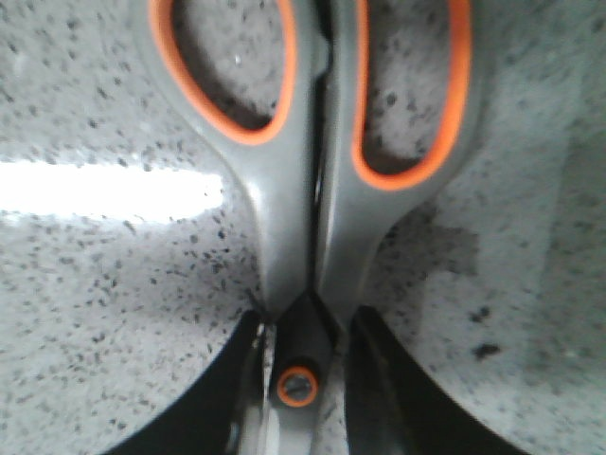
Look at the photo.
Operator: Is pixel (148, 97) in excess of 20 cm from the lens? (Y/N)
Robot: N.
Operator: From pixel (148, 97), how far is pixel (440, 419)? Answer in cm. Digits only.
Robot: 9.7
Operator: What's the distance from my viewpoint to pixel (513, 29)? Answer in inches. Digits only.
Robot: 4.5
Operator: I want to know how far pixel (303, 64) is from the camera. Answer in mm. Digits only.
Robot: 107
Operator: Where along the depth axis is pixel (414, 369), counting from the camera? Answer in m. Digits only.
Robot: 0.086
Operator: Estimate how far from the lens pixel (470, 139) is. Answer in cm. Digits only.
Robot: 11.4
